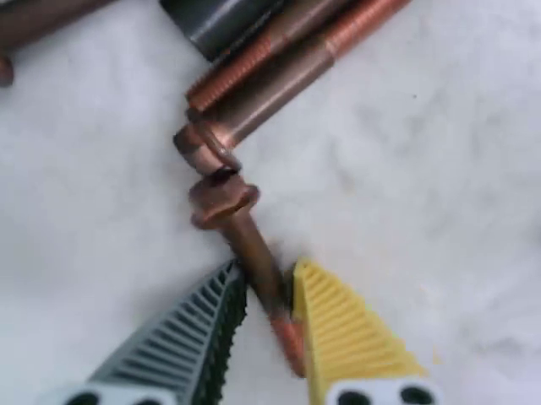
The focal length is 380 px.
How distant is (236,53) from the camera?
10.3 cm

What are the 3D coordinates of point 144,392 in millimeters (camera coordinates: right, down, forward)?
(-25, 37, 74)

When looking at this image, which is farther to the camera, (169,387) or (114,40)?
(114,40)

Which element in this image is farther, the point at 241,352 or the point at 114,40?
the point at 241,352

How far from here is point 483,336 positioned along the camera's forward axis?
0.460 feet

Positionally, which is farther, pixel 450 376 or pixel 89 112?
pixel 450 376

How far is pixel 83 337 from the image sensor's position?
12.8cm

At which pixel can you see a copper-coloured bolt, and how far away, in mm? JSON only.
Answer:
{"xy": [246, 240], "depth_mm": 116}

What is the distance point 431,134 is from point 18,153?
4.91 inches

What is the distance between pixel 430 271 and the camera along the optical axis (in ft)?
0.434

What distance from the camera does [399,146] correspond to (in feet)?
0.395

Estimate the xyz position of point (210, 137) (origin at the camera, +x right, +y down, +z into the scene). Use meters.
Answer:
(-0.017, -0.018, 0.103)

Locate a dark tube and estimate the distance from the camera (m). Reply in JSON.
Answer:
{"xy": [215, 25], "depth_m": 0.096}

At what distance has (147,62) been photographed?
0.360 ft

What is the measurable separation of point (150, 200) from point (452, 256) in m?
0.102

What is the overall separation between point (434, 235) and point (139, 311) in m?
0.102

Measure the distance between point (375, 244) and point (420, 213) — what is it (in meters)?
0.018

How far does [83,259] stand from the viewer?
0.395 ft

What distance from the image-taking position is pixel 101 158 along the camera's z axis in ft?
0.373
